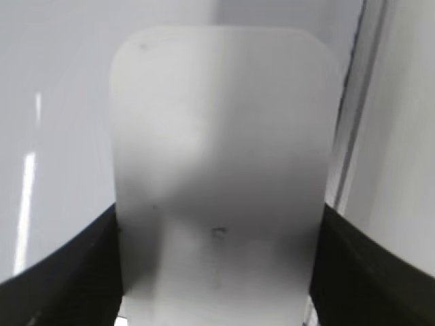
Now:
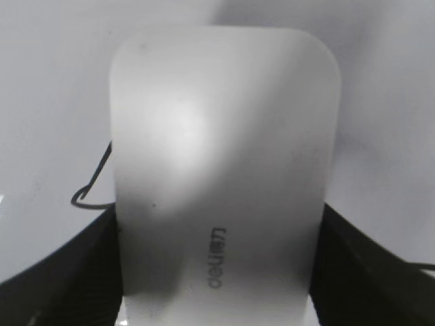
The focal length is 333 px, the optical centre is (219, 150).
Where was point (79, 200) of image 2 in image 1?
out of view
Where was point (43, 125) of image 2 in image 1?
out of view
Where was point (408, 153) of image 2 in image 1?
out of view
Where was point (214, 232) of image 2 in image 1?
moved
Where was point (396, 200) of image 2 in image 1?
out of view
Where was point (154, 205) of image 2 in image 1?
moved
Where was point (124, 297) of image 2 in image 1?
on the gripper
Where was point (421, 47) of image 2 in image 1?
out of view
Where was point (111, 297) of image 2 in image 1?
on the gripper
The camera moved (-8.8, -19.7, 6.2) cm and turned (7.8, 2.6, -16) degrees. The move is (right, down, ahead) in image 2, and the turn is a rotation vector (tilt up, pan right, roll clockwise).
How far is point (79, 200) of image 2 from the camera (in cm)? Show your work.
In image 1: out of view, so can't triangulate
Depth ~ 17.7 cm
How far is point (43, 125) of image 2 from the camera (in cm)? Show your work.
In image 1: out of view, so can't triangulate
Depth ~ 18.0 cm
